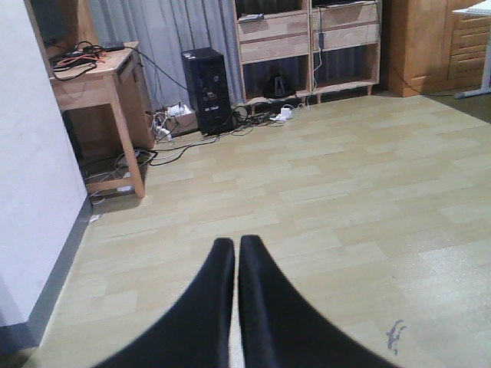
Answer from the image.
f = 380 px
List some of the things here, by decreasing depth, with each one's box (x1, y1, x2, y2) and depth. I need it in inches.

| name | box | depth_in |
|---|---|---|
| gray curtain | [89, 0, 243, 108] | 127.8 |
| black bag | [263, 74, 295, 99] | 126.0 |
| wooden drawer cabinet | [383, 0, 490, 97] | 119.3 |
| wooden shelf unit | [236, 0, 381, 104] | 119.2 |
| black computer tower | [182, 48, 233, 135] | 107.4 |
| wooden desk | [50, 48, 154, 198] | 83.2 |
| black monitor | [31, 0, 68, 44] | 78.2 |

